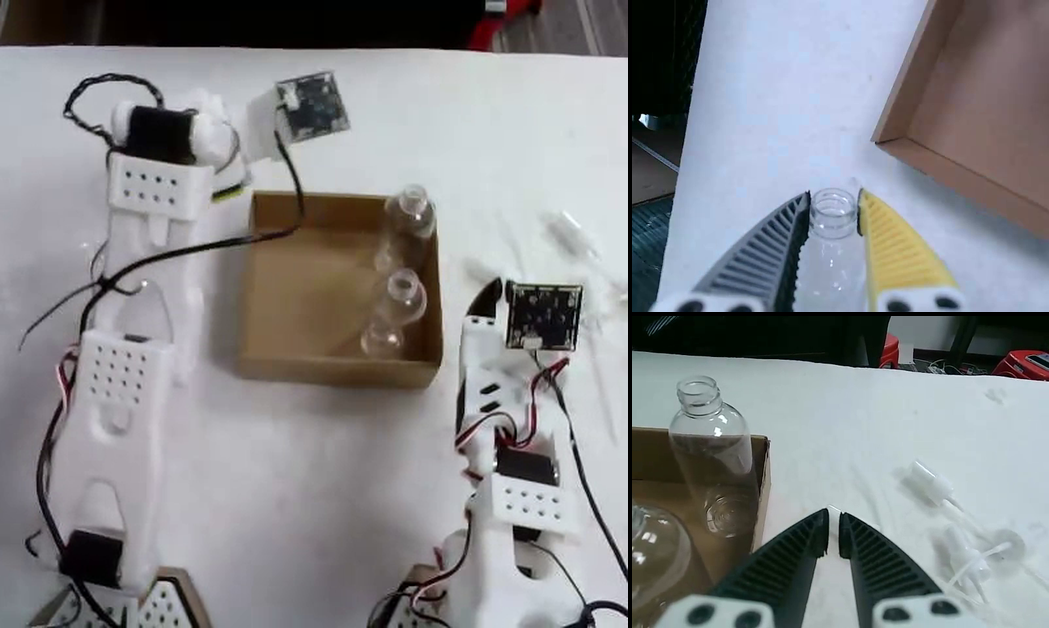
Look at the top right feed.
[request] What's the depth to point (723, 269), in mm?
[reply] 85 mm, roughly.
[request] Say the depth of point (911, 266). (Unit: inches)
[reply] Estimated at 3.6 in.
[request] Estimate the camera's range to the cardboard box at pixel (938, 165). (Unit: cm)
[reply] The camera is 18.0 cm from the cardboard box at pixel (938, 165).
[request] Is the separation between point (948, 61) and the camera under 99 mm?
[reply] no
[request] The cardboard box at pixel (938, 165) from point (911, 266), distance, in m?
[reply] It's about 0.099 m.
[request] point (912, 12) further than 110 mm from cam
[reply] yes
